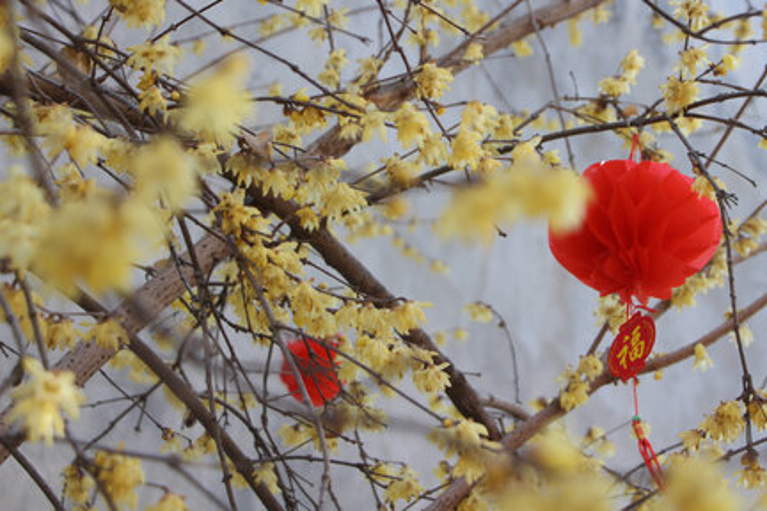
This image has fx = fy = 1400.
(1) Please tell me the depth of the hanging string as seen from the camera.
Solution: Approximately 85.7 cm.
(2) I'd like to know the width of the large red lantern at pixel (638, 254).
Solution: About 9.1 cm, judging by the image.
(3) How far off is the large red lantern at pixel (638, 254) from whoever took this picture?
Solution: Approximately 78.8 cm.
(4) From the image, estimate how long the large red lantern at pixel (638, 254) really is.
Solution: Looks like 19.2 cm.
